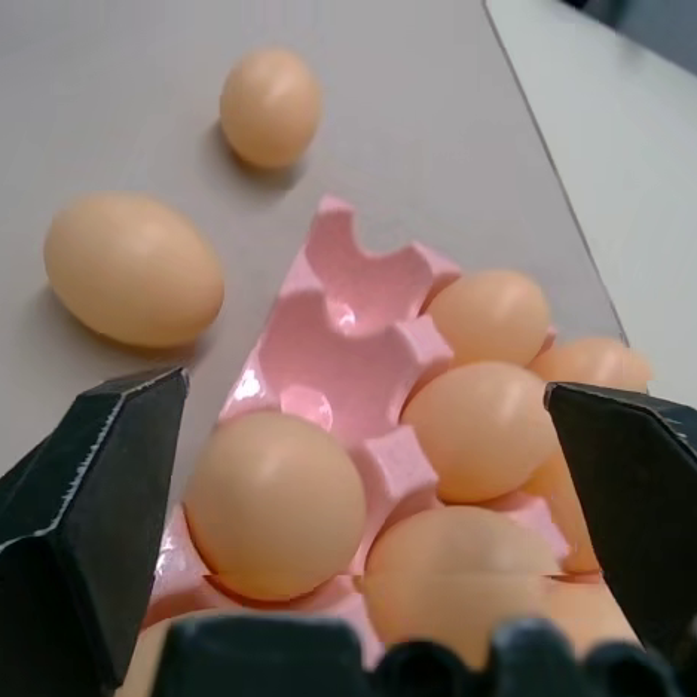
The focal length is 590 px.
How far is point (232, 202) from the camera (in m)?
0.225
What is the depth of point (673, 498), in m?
0.069
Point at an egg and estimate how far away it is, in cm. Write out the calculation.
Position in the image: (275, 504)
Endpoints: (234, 591), (316, 427)
Apparent span = sqrt((316 - 234)**2 + (591 - 427)**2) = 183 px
Physical span ~ 3.9 cm
Distance = focal length * physical span / apparent span = 590 * 3.9 / 183 = 12.6 cm
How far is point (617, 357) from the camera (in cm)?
21.1
